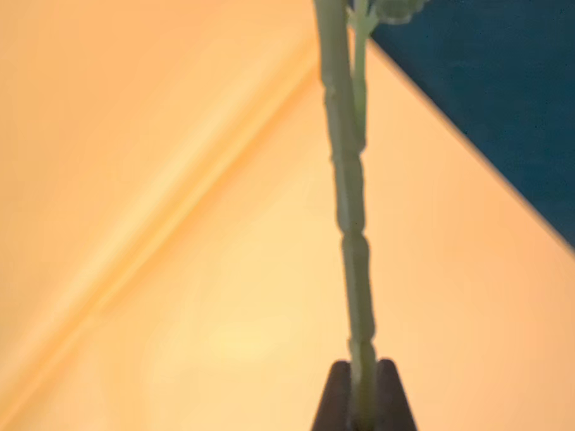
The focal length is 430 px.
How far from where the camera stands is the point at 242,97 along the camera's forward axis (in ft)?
0.859

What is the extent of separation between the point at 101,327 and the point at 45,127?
0.439 feet

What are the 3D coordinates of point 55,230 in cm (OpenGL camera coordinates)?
(-15.6, -0.6, -32.4)

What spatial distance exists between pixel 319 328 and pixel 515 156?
145 millimetres

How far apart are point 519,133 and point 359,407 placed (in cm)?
18.4

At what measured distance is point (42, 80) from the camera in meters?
0.314

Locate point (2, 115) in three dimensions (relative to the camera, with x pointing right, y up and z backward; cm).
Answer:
(-20.0, 7.0, -33.0)

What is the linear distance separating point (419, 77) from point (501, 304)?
0.124 meters

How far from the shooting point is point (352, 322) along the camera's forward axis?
0.094 metres

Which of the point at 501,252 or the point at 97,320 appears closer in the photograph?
the point at 501,252

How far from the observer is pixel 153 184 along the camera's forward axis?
0.292 metres

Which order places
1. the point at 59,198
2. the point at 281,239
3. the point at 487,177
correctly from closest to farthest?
the point at 487,177 < the point at 281,239 < the point at 59,198

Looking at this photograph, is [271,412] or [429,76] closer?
[429,76]

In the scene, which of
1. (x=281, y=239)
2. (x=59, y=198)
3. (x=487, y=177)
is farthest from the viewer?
(x=59, y=198)

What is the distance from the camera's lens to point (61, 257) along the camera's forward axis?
32.4 centimetres

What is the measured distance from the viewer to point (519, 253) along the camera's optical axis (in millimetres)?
217

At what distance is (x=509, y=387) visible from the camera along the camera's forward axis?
228 millimetres

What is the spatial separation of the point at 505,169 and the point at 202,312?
20.0cm

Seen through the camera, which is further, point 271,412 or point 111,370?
point 111,370

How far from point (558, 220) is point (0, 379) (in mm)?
386

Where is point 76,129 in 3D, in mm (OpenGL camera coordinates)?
(-141, 58, -308)

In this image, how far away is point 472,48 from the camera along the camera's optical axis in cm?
21.1

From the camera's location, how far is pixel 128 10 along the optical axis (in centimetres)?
28.3
